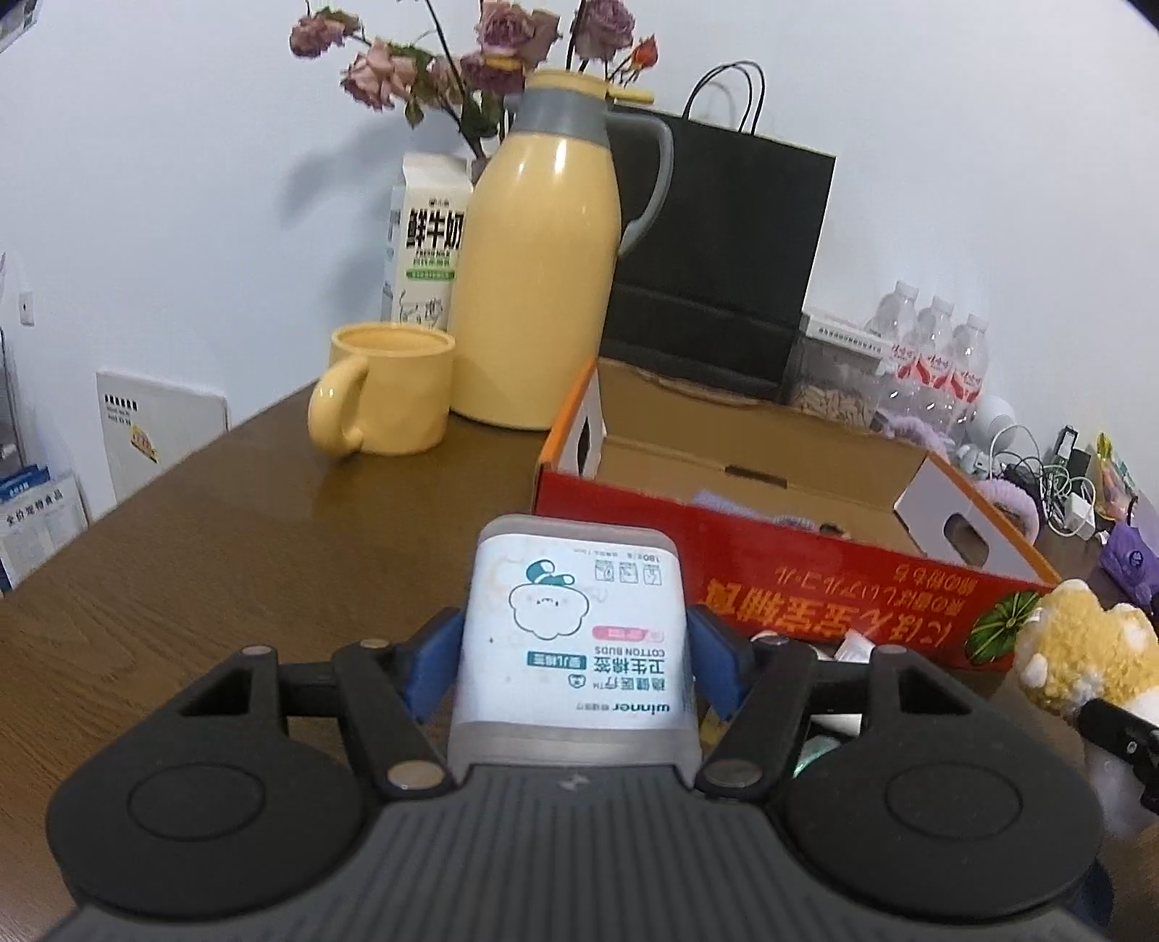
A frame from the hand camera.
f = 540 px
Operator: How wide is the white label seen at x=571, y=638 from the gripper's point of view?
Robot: Maybe 0.05 m.
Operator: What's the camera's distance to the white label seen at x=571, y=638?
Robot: Around 0.12 m.
